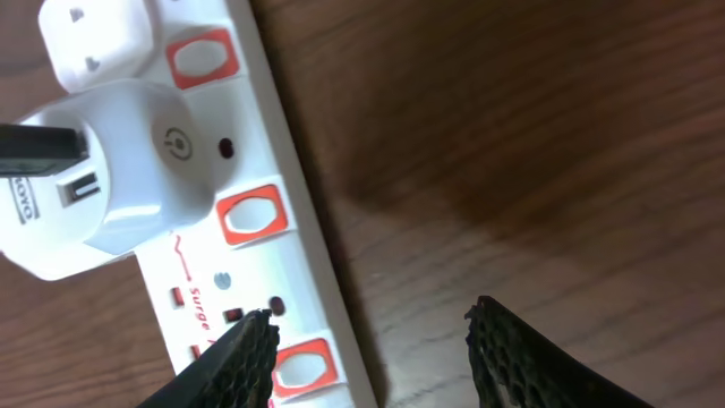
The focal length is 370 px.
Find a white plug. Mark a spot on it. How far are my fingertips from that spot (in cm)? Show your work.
Where the fingertips would meet: pixel (358, 337), depth ≈ 9.5 cm
White plug: pixel (134, 193), depth ≈ 9.4 cm
Forward = object depth − fingertip depth = 9.4 − 9.5 = -0.1 cm
Right of the fingertips ≈ -5.8 cm
Down from the fingertips ≈ -3.7 cm
Total distance = √(forward² + right² + down²) = √((-0.1)² + (-5.8)² + (-3.7)²) = 6.9 cm
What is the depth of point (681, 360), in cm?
11.1
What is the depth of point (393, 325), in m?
0.137
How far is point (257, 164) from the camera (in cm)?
12.2
